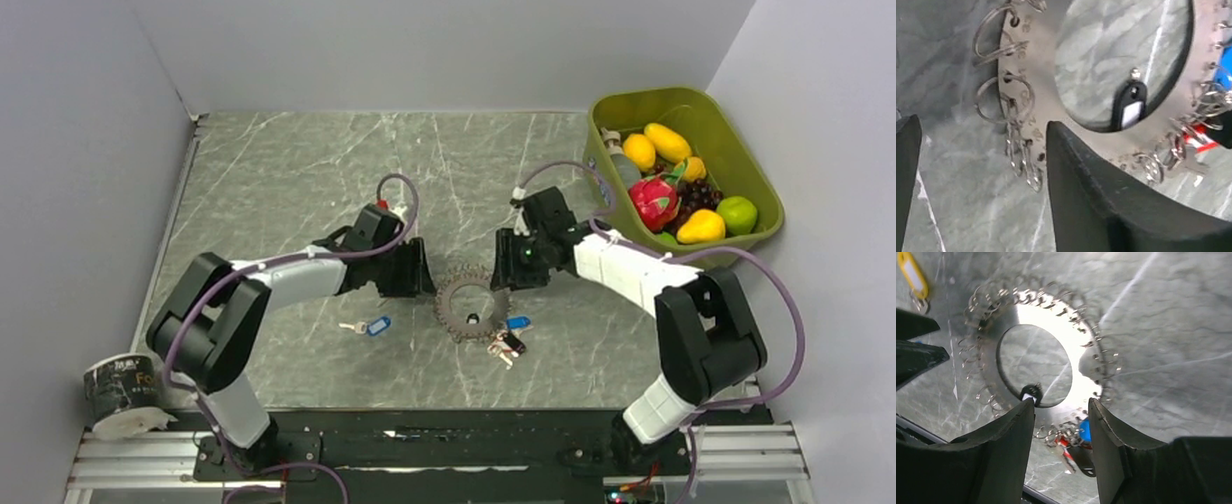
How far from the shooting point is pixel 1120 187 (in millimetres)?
92

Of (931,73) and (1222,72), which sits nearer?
(931,73)

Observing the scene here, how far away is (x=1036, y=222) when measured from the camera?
9.00 inches

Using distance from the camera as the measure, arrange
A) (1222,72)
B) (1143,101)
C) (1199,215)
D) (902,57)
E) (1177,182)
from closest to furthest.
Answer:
(1199,215) < (902,57) < (1143,101) < (1222,72) < (1177,182)

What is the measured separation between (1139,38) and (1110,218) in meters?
0.159

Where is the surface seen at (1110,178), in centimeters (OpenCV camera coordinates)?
(0.9, 1.1, 9.7)

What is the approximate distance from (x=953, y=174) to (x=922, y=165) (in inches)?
0.63

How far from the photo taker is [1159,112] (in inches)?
9.90

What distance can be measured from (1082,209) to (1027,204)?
0.448 feet

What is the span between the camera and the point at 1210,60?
0.257m

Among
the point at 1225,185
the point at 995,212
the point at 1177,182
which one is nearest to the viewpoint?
the point at 995,212

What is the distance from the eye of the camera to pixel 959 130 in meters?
0.174

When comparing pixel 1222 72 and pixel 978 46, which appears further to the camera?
pixel 1222 72

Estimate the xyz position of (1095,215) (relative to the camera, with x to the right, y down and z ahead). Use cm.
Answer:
(0.5, 1.5, 7.6)

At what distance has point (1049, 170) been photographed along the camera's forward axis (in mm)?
141

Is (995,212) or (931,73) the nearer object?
(931,73)

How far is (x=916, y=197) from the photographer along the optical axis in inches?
6.91

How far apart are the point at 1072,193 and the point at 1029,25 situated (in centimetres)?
9.5

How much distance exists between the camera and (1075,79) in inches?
7.97

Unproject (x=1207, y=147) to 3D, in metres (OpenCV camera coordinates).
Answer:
(0.089, 0.012, 0.294)

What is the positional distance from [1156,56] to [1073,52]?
5.6 cm

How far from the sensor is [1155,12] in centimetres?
21.6

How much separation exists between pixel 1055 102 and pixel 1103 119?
3.6 centimetres
